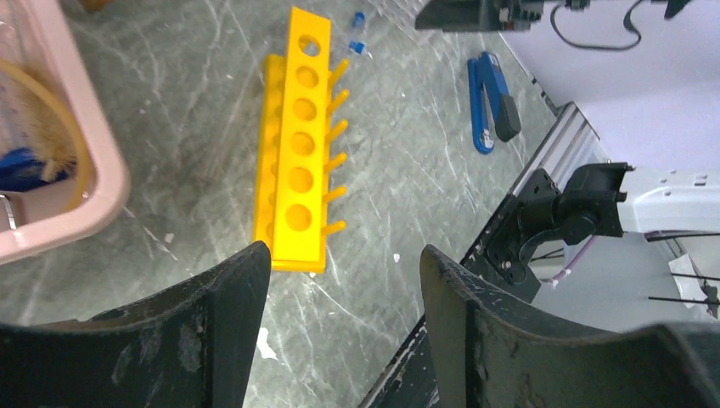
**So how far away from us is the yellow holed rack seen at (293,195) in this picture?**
approximately 11.7 inches

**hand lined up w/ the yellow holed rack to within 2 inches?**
no

